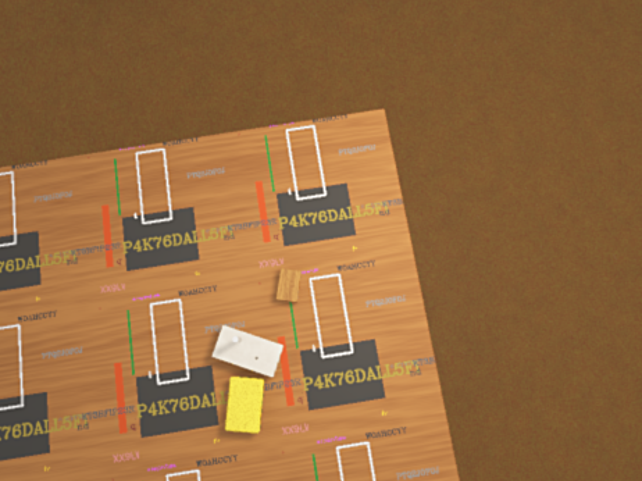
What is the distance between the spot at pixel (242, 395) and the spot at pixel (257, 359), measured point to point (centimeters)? 7 cm.
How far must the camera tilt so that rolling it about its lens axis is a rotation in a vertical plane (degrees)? 79 deg.
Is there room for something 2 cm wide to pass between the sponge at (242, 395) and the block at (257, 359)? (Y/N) N.
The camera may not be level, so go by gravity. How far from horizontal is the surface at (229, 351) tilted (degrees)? 0 deg.
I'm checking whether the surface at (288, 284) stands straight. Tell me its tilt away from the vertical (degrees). 90 deg.
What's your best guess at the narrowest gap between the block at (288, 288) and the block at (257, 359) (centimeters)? 7 cm.
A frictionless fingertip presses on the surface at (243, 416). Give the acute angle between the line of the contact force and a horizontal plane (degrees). 90 deg.
